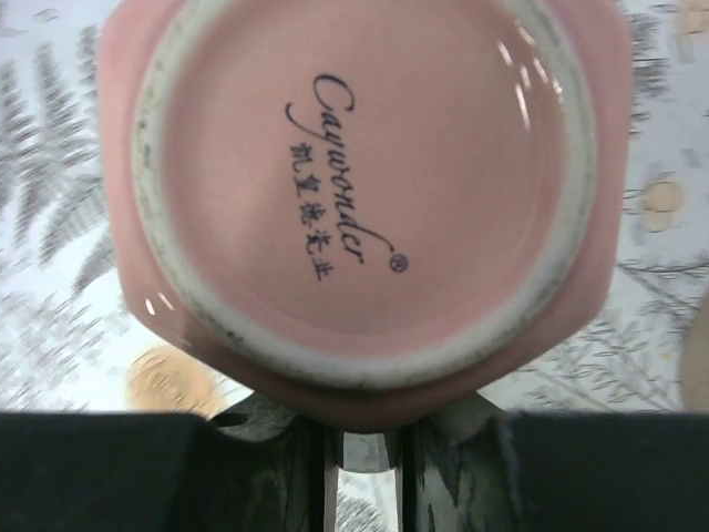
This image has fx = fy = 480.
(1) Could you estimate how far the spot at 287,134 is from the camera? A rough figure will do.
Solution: ~63 mm
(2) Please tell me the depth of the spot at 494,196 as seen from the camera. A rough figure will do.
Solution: ~63 mm
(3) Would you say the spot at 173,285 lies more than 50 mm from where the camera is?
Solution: Yes
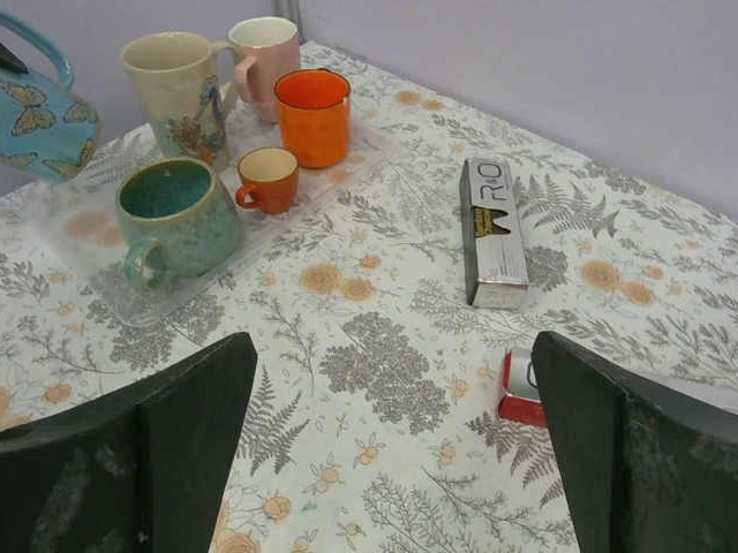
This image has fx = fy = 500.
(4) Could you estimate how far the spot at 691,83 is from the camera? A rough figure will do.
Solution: ~512 mm
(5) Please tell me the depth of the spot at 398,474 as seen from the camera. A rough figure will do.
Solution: ~382 mm
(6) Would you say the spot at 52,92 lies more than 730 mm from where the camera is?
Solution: No
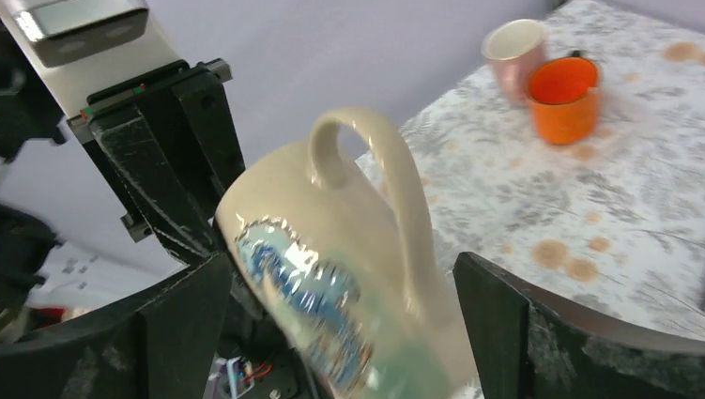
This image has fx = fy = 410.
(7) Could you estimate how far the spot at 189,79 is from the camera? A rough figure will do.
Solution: ~193 mm
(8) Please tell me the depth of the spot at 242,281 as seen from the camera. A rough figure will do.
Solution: ~209 mm
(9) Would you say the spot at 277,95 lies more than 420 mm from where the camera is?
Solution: Yes
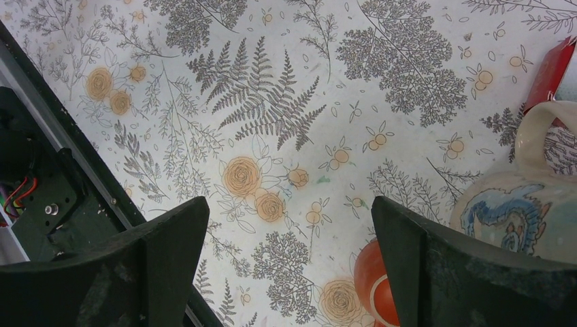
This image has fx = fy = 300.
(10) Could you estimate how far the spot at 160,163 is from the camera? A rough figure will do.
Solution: ~316 mm
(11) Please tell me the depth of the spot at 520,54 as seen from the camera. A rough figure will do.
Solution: ~232 mm
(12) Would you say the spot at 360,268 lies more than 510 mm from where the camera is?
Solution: No
